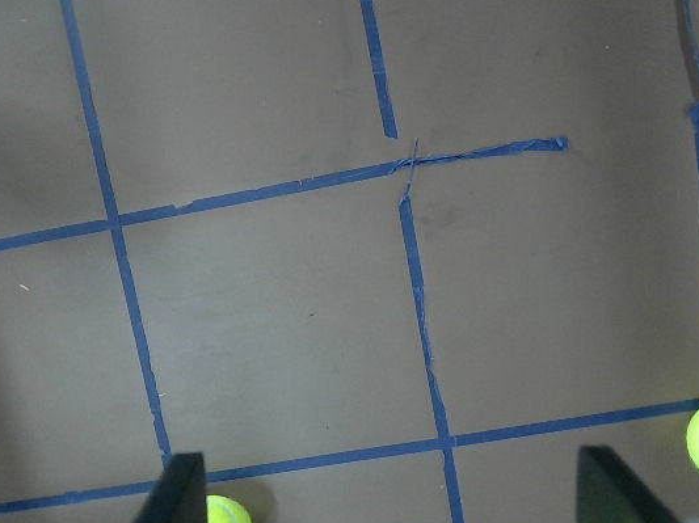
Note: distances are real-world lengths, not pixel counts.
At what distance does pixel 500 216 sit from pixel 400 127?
10.9 cm

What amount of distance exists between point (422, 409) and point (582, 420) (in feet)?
0.440

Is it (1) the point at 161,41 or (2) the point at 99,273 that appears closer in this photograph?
(1) the point at 161,41

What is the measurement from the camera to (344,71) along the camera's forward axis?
0.489 metres

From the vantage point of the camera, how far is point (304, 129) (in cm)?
49.8

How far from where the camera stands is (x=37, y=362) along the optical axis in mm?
543

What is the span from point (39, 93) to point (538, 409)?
49.8cm

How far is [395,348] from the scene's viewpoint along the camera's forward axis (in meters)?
0.521

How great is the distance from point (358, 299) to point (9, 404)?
331mm

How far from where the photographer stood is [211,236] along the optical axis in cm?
51.6

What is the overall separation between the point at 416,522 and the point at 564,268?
256mm

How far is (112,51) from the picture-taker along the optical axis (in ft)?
1.631

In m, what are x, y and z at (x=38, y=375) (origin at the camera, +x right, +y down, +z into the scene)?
(-0.278, 0.102, 0.545)

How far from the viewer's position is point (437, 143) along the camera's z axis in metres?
0.494

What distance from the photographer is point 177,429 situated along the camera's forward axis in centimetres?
54.5

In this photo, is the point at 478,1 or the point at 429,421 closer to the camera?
the point at 478,1

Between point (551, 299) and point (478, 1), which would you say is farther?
point (551, 299)

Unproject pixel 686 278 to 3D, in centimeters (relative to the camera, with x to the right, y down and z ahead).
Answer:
(27.3, 1.4, 49.8)

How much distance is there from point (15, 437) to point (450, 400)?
39.4cm

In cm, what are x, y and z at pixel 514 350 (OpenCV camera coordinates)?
(13.8, 7.5, 51.6)

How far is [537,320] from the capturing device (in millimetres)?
510
